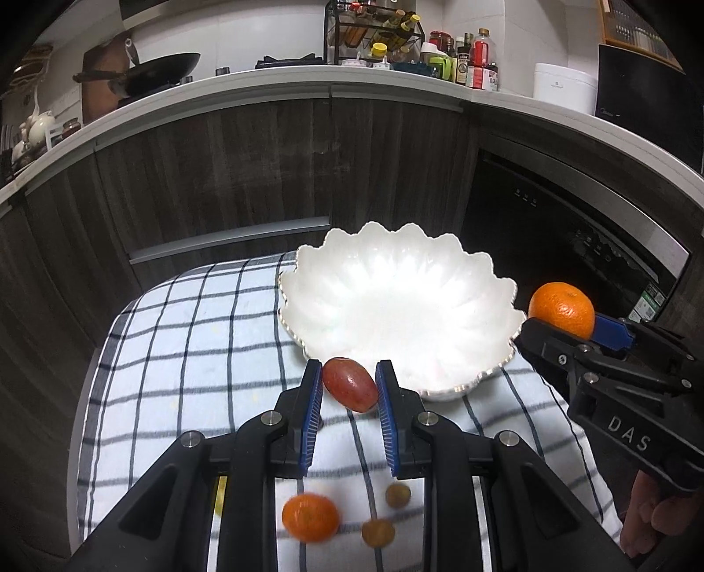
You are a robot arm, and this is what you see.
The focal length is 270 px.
What's the depth of pixel 346,143 in this frame? ~56.4 cm.
Which object lies further away from the lens, pixel 445,263 or pixel 334,350? Pixel 445,263.
What distance is pixel 146,150 from the camera at? ~42.0 cm.
distance from pixel 146,150 to pixel 445,263? ~67.7 cm.
I want to know how far pixel 554,181 is from the camera. ~39.7 cm.
